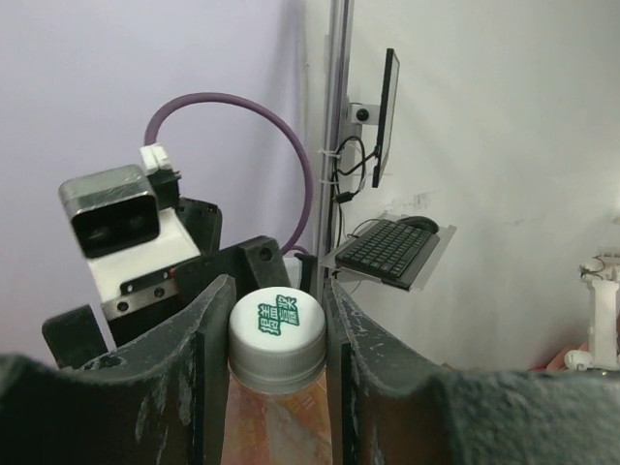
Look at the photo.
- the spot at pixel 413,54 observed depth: 101.5 cm
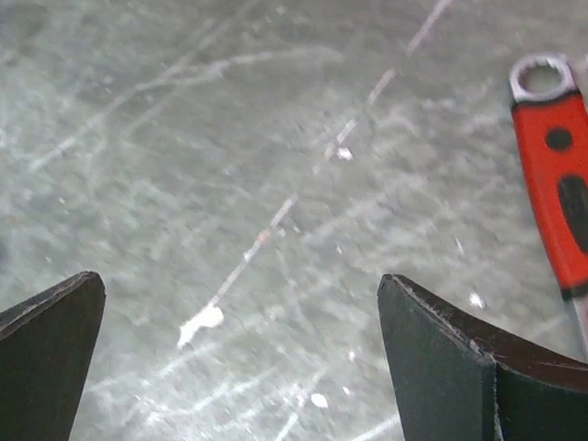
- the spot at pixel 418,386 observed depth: 11.6 cm
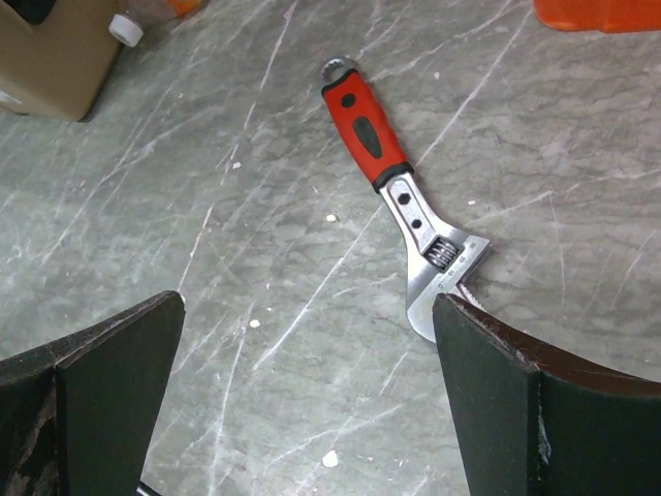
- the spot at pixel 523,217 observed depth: 27.2 cm
